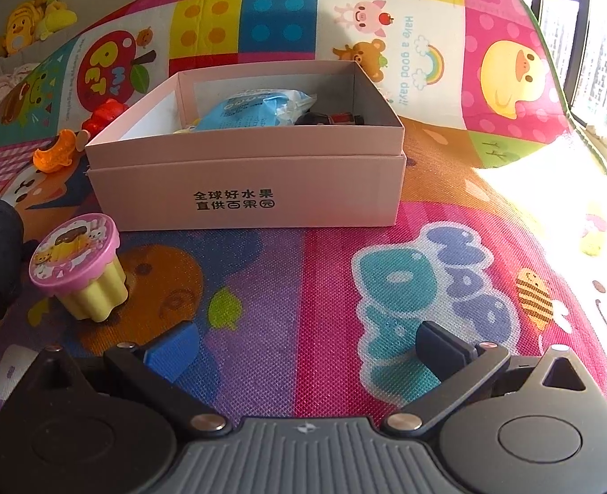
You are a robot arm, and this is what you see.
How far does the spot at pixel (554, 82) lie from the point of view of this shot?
34.7 cm

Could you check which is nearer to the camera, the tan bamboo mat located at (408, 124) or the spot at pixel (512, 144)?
Not in view

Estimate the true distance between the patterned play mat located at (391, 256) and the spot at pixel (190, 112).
27.8 cm

